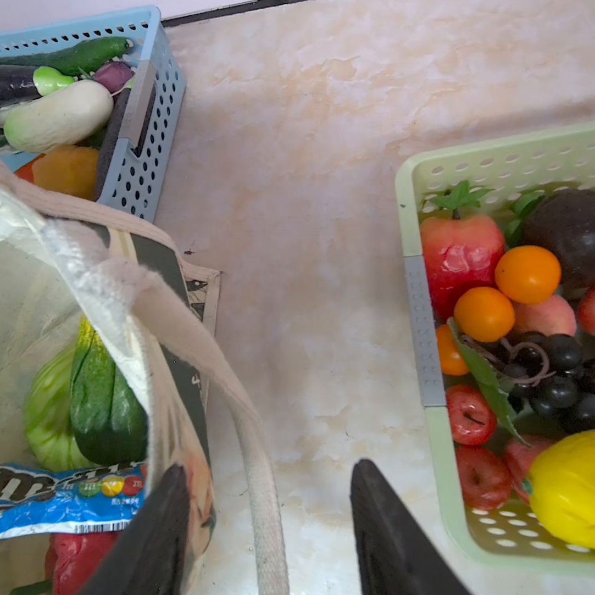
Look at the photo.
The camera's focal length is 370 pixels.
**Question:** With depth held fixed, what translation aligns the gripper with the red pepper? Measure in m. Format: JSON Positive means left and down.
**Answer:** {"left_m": 0.106, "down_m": 0.138}

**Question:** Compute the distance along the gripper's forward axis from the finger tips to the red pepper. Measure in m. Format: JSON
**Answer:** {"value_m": 0.056}

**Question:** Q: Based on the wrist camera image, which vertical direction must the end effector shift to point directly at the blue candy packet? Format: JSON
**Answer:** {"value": "down"}

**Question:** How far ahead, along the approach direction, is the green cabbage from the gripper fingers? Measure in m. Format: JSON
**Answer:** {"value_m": 0.123}

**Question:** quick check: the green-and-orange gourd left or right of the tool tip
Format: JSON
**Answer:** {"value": "left"}

